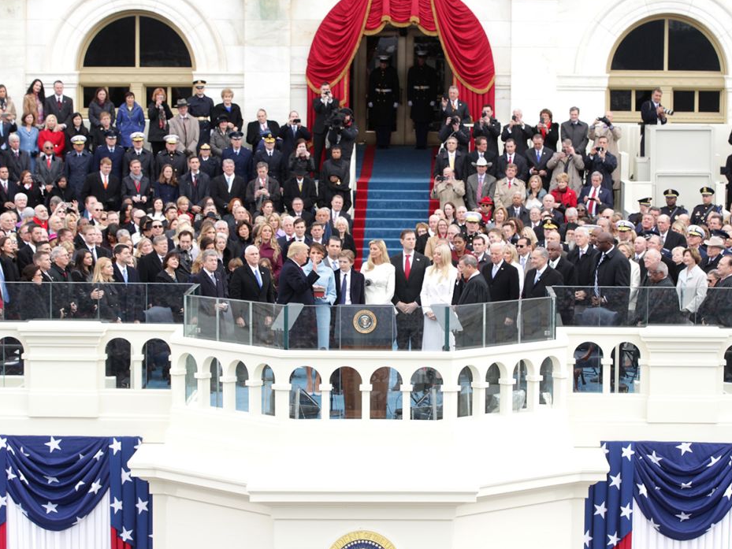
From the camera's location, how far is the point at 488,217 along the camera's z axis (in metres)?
23.7

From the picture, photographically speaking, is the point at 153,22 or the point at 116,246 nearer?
the point at 116,246

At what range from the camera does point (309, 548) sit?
50.5 ft

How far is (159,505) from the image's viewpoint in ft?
53.8

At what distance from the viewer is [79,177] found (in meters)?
25.1

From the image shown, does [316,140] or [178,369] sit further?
[316,140]

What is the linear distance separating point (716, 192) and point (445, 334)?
11.8m

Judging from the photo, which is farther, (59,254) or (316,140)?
(316,140)

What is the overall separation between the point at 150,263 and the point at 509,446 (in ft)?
16.3

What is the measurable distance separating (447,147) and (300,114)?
3883 mm

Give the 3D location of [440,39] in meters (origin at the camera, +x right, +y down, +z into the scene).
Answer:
(1.25, -3.92, 28.04)

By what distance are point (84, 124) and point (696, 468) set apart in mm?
14418

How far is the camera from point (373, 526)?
15.3 m

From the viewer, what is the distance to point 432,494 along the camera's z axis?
1509cm

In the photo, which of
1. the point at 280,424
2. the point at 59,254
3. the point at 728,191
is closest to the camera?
the point at 280,424

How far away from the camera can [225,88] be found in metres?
28.0

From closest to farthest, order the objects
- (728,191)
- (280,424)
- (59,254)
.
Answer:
(280,424), (59,254), (728,191)

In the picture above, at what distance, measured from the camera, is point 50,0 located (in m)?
28.1

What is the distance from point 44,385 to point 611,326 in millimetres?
5779

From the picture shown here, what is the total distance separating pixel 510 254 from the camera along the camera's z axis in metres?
18.0

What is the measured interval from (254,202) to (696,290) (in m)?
9.06

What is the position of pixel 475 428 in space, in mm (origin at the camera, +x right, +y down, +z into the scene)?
(1013, 1428, 15511)

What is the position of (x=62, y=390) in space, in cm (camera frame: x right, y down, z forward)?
(-308, 118, 1708)
